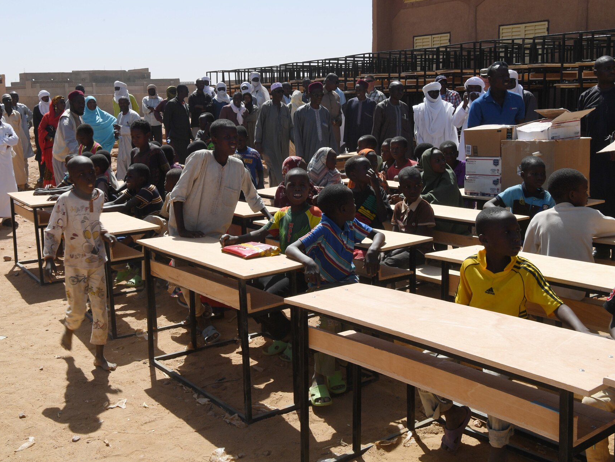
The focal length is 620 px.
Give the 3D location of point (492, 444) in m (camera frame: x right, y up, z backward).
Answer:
(0.82, -0.95, -2.76)

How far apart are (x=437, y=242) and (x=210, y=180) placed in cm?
185

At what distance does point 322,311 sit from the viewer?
9.07 ft

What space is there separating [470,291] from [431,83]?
660 centimetres

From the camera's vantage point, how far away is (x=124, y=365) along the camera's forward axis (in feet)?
15.3

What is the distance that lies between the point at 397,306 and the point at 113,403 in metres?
2.20

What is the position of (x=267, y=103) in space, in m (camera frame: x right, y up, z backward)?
(-0.62, 1.98, -9.73)

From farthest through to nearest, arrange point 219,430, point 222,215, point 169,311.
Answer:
point 169,311
point 222,215
point 219,430

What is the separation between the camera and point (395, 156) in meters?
6.48

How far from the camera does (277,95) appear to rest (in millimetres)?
9719

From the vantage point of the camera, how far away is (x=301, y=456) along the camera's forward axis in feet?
10.3

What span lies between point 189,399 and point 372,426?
4.03ft

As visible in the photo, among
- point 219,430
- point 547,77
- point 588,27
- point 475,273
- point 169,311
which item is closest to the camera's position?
point 475,273

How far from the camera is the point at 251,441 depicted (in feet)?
11.4

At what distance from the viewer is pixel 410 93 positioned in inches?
553

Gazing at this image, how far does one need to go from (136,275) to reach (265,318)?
252 cm

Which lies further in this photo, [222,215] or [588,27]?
[588,27]

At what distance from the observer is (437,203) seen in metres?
5.57

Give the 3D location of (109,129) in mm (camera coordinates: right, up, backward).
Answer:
(-3200, 1638, -10192)

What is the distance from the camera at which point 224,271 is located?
3517 millimetres

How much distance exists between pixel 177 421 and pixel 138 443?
0.99 feet

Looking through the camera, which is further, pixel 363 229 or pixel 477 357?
pixel 363 229

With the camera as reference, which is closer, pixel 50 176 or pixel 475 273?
pixel 475 273
